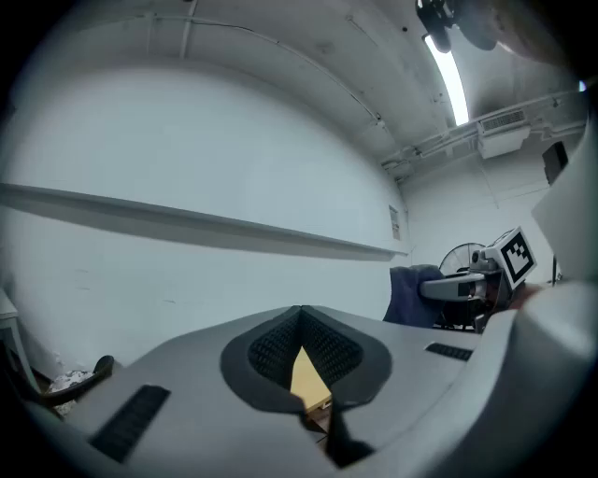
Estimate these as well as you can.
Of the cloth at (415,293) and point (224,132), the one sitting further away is point (224,132).
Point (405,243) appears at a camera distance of 2.32 m.
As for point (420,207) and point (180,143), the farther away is point (420,207).
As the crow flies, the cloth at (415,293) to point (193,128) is 1.29 m.
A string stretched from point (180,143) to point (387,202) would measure 2.65 m.
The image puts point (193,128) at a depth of 0.66 m.
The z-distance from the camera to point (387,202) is 2.10 m.
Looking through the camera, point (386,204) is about 2.05 m away.
